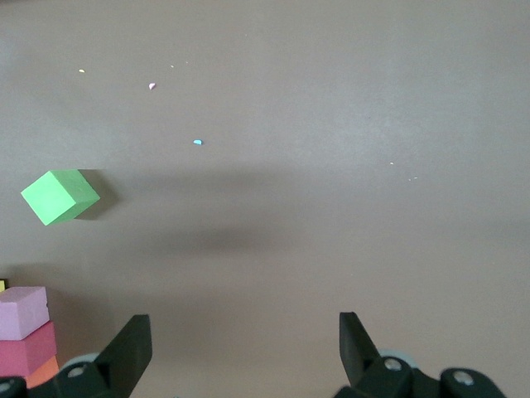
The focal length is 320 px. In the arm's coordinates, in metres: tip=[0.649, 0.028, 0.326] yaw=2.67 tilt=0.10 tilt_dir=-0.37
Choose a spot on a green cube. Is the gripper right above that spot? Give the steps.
Green cube: pixel (61, 194)
Going straight down, the gripper lands at: (279, 212)
Gap right in the picture ≈ -0.304 m
Gap up in the picture ≈ 0.033 m
Picture right, in the arm's axes = (cos(yaw), sin(yaw)) = (cos(2.67), sin(2.67)) = (-0.891, 0.454)
Picture up, in the arm's axes = (-sin(yaw), cos(yaw)) = (-0.454, -0.891)
Move = gap right × picture right + gap up × picture up = -0.304 × (-0.891, 0.454) + 0.033 × (-0.454, -0.891) = (0.256, -0.167) m
Target = tip + move = (0.649, 0.028) + (0.256, -0.167) = (0.905, -0.139) m
Distance to move = √(0.256² + (-0.167)²) = 0.306 m
Lined up (within 0.02 m)? 0.306 ≥ 0.02, so no
